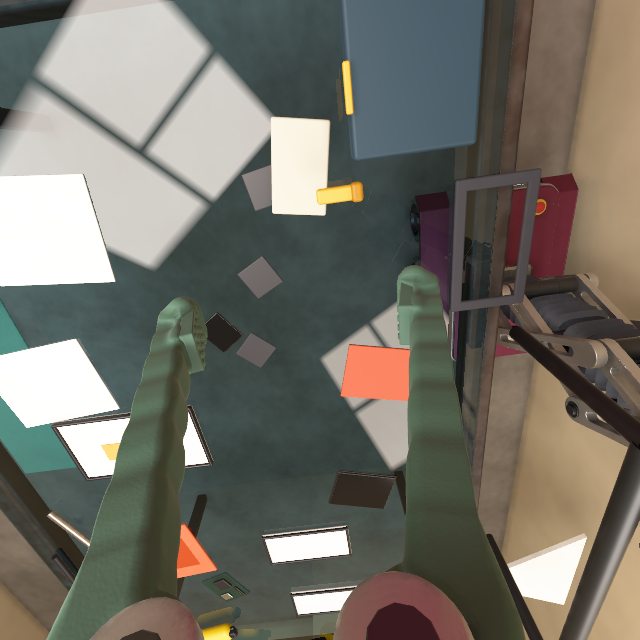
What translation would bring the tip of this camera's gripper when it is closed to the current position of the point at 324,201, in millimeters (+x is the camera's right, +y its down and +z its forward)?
(17, -167, 330)

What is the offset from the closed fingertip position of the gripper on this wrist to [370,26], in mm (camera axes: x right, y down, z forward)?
(74, -360, 254)

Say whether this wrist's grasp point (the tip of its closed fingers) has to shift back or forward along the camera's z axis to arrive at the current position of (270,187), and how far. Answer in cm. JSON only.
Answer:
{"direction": "forward", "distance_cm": 38.0}

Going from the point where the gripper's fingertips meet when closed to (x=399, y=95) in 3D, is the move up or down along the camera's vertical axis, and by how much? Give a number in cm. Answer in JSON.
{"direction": "up", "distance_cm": 29.5}

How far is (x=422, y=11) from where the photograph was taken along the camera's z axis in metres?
0.422

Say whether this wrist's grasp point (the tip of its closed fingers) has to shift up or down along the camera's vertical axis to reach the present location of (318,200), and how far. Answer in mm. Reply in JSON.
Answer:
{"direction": "up", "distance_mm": 168}

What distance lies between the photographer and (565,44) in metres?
1.105

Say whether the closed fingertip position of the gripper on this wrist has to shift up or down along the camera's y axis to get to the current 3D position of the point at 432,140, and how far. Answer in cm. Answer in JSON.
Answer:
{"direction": "up", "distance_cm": 24.7}

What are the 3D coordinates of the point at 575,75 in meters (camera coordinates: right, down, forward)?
(0.860, -0.823, 1.143)

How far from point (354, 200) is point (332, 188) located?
37 mm

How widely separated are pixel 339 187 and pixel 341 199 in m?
0.017

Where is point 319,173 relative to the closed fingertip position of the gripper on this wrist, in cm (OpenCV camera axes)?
(0.9, -22.5, 36.8)

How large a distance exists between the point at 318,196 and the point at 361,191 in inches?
2.49

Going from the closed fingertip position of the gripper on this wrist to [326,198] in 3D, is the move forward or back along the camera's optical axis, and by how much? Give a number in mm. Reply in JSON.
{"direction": "forward", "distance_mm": 328}

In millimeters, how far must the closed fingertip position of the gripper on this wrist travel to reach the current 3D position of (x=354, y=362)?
548

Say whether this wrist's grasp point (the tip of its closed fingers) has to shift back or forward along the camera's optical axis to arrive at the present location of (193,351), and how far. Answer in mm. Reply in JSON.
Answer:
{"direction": "back", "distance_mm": 35}

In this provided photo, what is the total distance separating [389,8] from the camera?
1.377 ft

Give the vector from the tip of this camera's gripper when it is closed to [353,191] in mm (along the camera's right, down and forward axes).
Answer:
(59, -179, 322)

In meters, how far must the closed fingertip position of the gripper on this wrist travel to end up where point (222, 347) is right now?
0.541

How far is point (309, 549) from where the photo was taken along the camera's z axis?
0.970 metres
